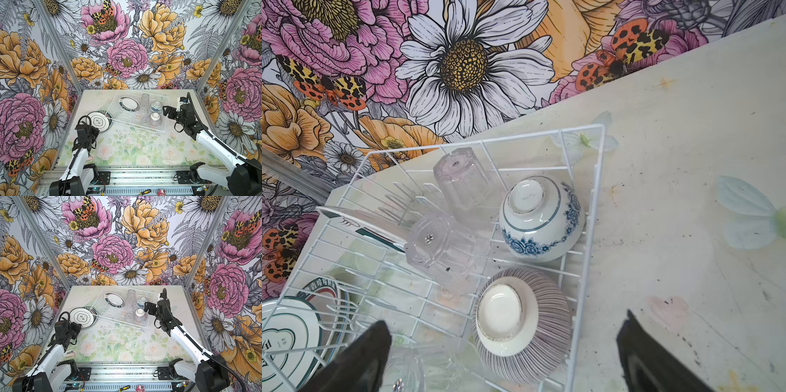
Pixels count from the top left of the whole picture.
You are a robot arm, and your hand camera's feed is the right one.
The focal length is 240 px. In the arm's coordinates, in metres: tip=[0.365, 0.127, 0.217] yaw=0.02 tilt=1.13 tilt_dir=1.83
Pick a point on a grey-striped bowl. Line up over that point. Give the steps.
Grey-striped bowl: at (523, 322)
Going straight down, the gripper lands at: (590, 357)
Offset right in the image ≈ -0.042 m
Offset up in the image ≈ 0.024 m
Image right, in the arm's axes = (cos(yaw), sin(yaw)) = (cos(0.02), sin(0.02)) = (1.000, 0.020)
Image up, in the arm's axes = (-sin(yaw), cos(yaw)) = (-0.020, 1.000)
Move = offset right × image right + offset up × image up = -0.042 × (1.000, 0.020) + 0.024 × (-0.020, 1.000) = (-0.042, 0.023) m
Goal = tip + move = (0.365, 0.127) + (-0.042, 0.023) = (0.323, 0.150) m
Distance to move = √((-0.042)² + 0.023²) = 0.048 m
Lined up before the move (within 0.02 m)? 0.048 ≥ 0.02, so no
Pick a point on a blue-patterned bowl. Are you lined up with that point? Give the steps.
Blue-patterned bowl: at (542, 219)
Going straight down, the gripper lands at: (590, 357)
Offset right in the image ≈ -0.016 m
Offset up in the image ≈ 0.121 m
Image right, in the arm's axes = (cos(yaw), sin(yaw)) = (cos(0.02), sin(0.02)) = (1.000, 0.020)
Image up, in the arm's axes = (-sin(yaw), cos(yaw)) = (-0.020, 1.000)
Move = offset right × image right + offset up × image up = -0.016 × (1.000, 0.020) + 0.121 × (-0.020, 1.000) = (-0.018, 0.121) m
Goal = tip + move = (0.365, 0.127) + (-0.018, 0.121) = (0.347, 0.248) m
Distance to move = √((-0.018)² + 0.121²) = 0.122 m
Lined up (within 0.02 m)? 0.122 ≥ 0.02, so no
